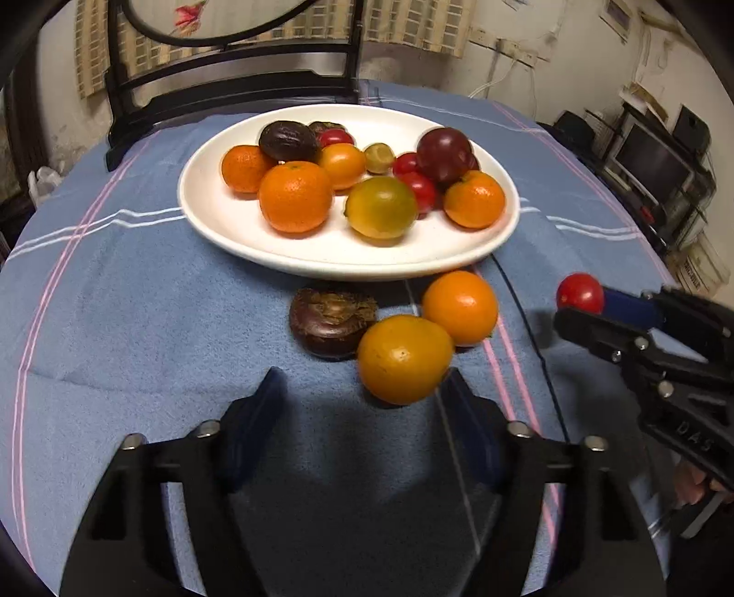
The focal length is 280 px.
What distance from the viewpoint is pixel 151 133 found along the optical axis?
0.898 ft

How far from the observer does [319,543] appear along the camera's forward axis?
0.080 metres

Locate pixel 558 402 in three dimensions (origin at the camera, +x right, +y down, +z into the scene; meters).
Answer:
(0.112, 0.057, 0.125)

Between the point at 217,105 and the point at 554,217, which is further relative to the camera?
the point at 217,105

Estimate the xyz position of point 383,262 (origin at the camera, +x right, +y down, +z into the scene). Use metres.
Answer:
(0.012, -0.023, 0.158)

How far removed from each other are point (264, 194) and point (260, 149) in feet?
0.140

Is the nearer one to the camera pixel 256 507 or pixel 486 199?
pixel 256 507

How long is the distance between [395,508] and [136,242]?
231 millimetres

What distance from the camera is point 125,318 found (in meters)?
0.123

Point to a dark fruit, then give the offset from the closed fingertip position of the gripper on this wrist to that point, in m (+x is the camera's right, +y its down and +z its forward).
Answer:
[331, 326], offset (-0.013, -0.025, -0.013)

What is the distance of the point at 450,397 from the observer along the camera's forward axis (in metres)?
0.106

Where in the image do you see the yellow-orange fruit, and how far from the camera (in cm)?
[404,358], 10.1 cm

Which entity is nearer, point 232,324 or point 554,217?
point 232,324

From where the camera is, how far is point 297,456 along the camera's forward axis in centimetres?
10.2

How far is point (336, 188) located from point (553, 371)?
0.184 m

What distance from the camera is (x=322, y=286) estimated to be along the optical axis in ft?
0.435

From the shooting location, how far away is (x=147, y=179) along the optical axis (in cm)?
20.1

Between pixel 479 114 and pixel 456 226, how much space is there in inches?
17.31

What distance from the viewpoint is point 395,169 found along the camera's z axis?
0.192 metres
